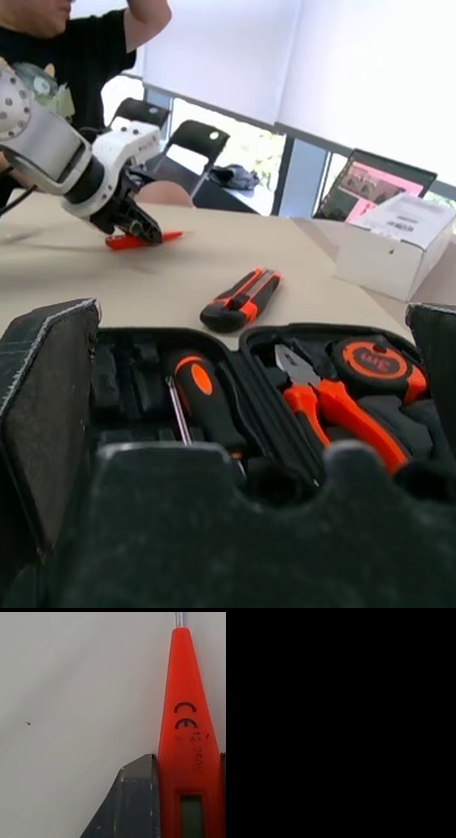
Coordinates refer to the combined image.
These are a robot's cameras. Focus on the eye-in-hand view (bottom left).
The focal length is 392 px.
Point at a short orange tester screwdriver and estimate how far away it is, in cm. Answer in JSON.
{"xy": [183, 756], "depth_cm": 9.0}
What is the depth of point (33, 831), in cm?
9.8
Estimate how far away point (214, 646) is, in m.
0.115
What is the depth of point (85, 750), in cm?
10.4
